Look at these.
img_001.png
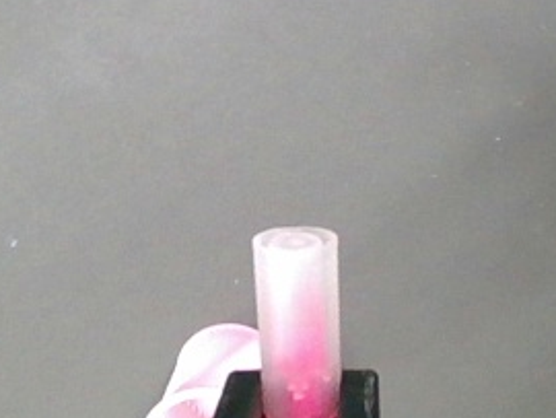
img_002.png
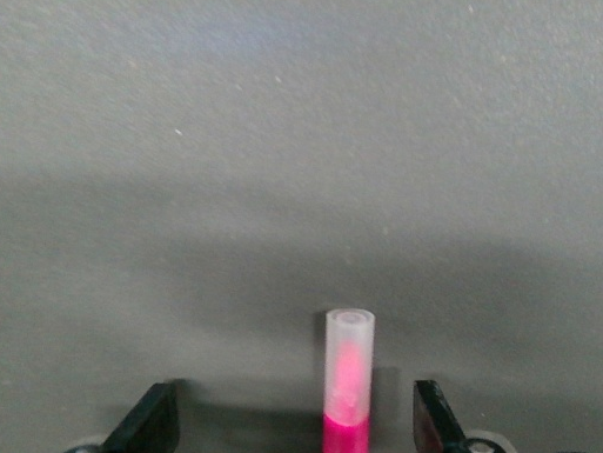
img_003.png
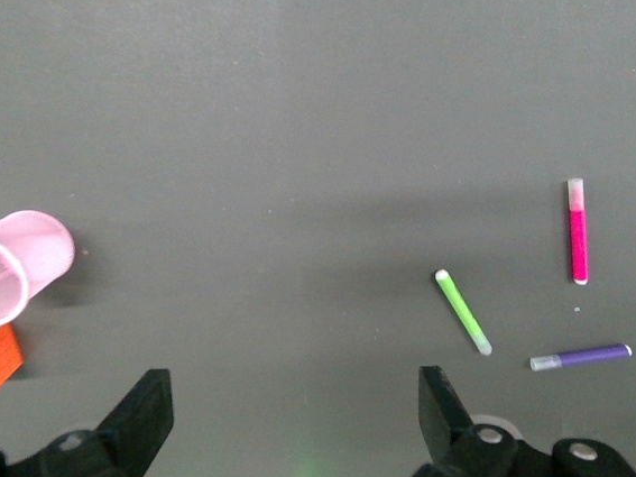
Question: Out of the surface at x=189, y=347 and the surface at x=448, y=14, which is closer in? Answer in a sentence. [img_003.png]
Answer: The surface at x=448, y=14 is nearer the lens.

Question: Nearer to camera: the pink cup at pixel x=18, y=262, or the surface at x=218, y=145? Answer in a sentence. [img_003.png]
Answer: The pink cup at pixel x=18, y=262 is nearer the lens.

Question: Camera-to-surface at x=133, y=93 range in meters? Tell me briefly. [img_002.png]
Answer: About 0.134 metres.

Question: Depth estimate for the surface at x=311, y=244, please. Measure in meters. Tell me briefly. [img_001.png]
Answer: 0.144 metres.

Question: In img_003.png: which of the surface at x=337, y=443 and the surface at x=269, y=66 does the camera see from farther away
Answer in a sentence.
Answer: The surface at x=337, y=443 is farther.

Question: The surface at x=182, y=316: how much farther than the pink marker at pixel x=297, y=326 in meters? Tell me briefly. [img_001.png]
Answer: Something like 0.448 metres.

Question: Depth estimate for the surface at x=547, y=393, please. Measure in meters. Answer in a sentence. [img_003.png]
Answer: The depth is 0.578 metres.

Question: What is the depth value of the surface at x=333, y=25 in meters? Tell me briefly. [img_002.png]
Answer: Looks like 0.132 metres.

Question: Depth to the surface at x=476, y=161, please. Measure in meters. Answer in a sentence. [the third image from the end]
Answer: I'd say 0.537 metres.

